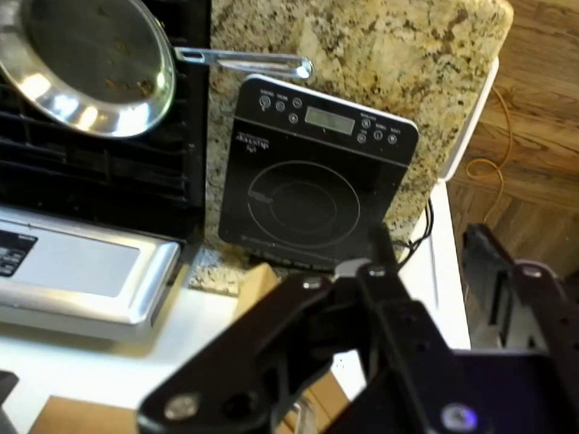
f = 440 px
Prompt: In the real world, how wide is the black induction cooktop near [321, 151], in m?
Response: 0.289 m, roughly.

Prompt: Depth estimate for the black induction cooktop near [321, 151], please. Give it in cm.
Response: Roughly 72.9 cm.

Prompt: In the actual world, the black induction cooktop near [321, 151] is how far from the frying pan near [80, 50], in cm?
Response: Estimated: 39.0 cm.

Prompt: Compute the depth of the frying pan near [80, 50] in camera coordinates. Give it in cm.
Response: Depth: 66.4 cm.

